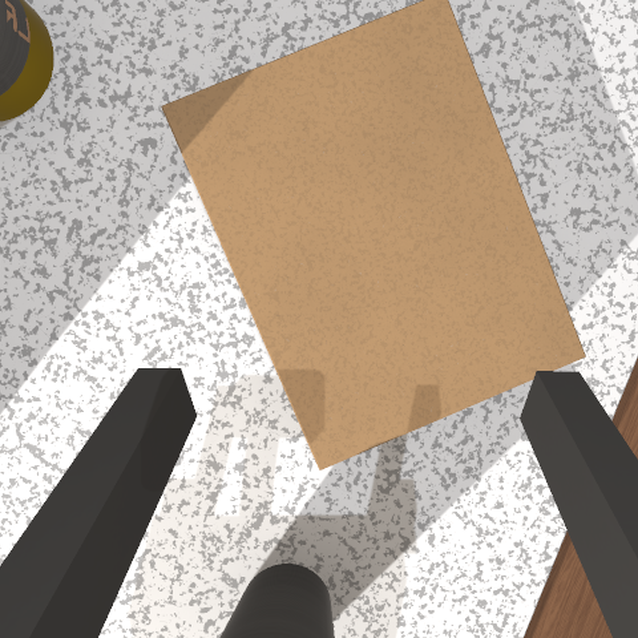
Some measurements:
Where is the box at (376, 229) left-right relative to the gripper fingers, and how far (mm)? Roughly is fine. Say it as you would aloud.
Seven millimetres to the right.

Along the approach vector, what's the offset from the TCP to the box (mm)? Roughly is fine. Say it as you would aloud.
Ninety-three millimetres.

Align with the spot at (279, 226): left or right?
Left.

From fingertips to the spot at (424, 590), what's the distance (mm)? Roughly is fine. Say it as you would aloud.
One hundred eighty-seven millimetres.

